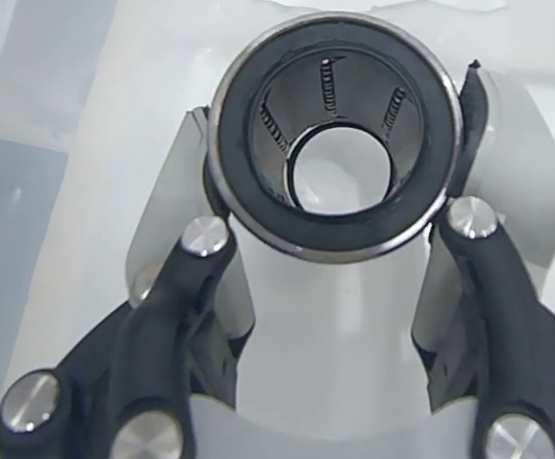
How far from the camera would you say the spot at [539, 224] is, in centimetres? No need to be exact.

about 9 centimetres

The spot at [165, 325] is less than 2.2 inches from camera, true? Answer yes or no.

no

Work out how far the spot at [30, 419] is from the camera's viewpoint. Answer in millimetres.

about 80 millimetres

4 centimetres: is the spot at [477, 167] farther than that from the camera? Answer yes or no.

yes

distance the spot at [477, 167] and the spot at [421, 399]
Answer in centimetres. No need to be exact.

about 11 centimetres

